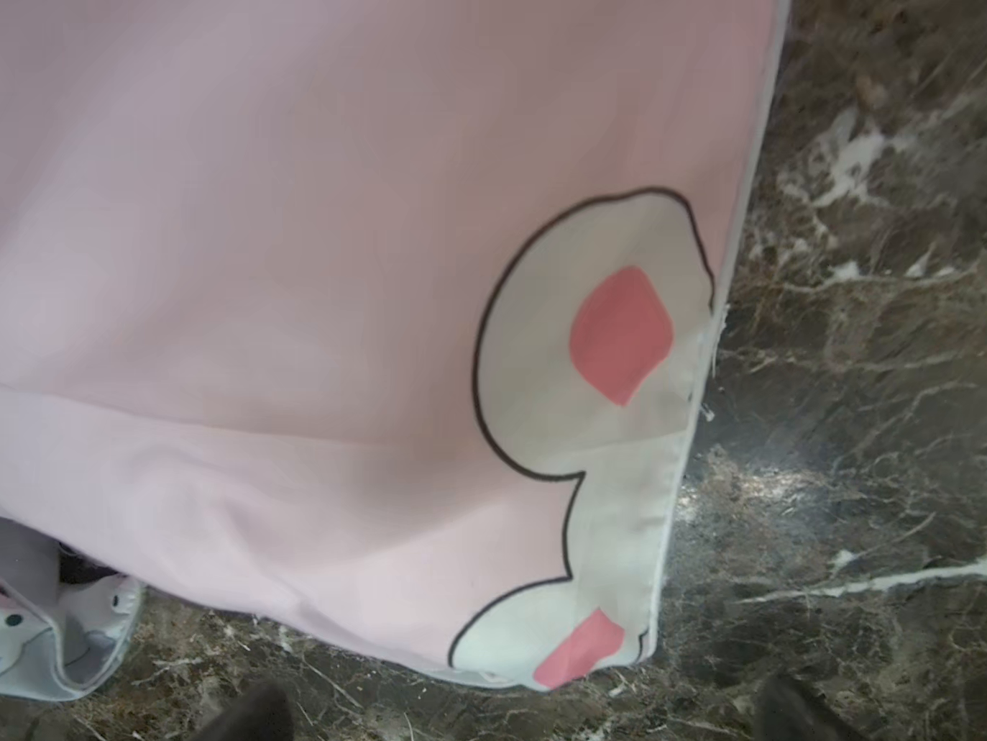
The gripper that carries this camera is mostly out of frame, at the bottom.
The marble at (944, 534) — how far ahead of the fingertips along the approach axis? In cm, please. 9.8
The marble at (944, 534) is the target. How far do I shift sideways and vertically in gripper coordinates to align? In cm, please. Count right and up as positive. [+17.3, -3.6]
